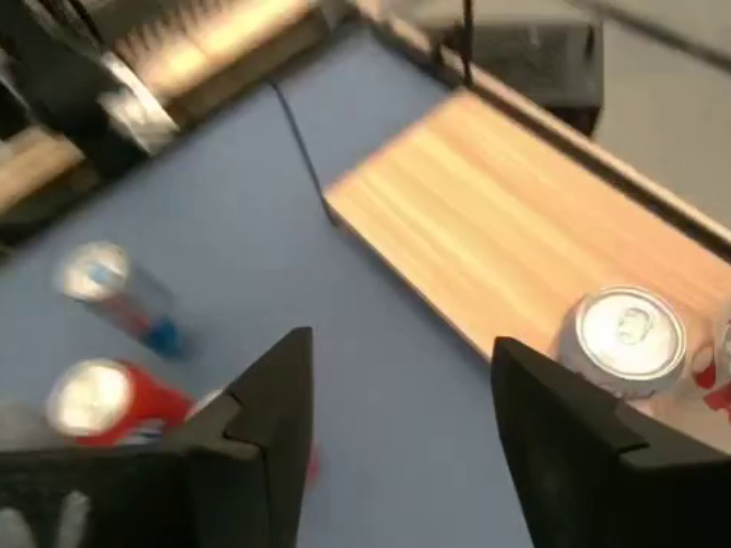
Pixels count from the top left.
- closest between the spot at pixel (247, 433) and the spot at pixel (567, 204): spot at pixel (247, 433)
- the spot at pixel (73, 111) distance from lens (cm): 53.7
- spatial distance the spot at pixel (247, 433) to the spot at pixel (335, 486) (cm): 37.2
